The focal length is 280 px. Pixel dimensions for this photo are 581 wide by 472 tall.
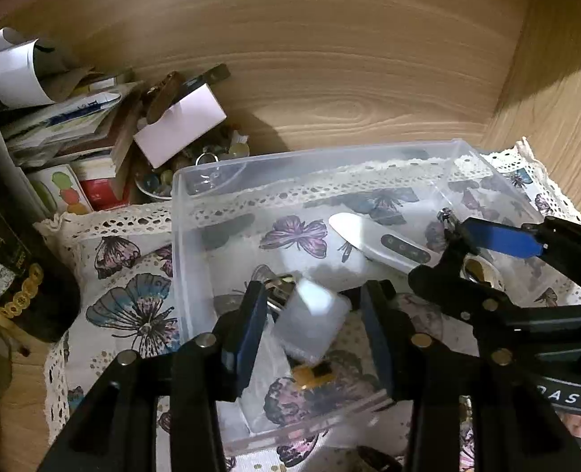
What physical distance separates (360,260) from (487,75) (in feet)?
1.177

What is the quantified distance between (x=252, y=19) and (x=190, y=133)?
12.5 cm

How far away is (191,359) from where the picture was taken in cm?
7.2

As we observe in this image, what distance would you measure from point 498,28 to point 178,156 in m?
0.446

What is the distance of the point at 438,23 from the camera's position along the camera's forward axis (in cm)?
21.6

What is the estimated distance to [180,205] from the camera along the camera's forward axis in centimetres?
14.8

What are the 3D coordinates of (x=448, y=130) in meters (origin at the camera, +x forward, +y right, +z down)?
(0.352, 0.244, -0.162)

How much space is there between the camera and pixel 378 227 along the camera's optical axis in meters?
0.213

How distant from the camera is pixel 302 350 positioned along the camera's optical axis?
0.435 ft

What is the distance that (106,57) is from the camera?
173 millimetres

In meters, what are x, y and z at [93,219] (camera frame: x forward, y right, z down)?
(0.171, -0.151, -0.010)

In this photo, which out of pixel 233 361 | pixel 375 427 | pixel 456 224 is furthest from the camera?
pixel 456 224

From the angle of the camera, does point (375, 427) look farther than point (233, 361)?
Yes

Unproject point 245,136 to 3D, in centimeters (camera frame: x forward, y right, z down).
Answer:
(23.4, -4.2, -8.9)

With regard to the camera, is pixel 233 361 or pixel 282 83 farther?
pixel 282 83

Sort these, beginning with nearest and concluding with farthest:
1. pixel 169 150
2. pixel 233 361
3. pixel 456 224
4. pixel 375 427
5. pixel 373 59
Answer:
1. pixel 233 361
2. pixel 375 427
3. pixel 169 150
4. pixel 456 224
5. pixel 373 59

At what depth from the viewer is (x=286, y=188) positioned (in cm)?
25.0

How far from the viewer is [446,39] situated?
235 millimetres

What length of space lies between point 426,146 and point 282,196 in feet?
0.457

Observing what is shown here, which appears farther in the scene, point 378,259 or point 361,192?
point 361,192

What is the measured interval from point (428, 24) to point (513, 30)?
18.3cm

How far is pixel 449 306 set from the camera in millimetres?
107

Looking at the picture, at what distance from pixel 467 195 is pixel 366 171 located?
4.30 inches
